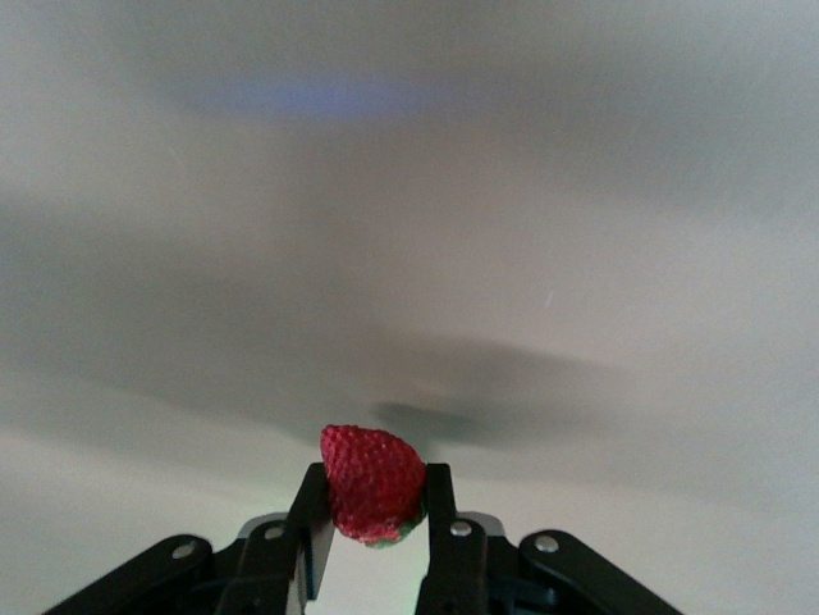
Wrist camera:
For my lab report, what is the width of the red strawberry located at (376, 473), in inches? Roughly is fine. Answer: 1 inch
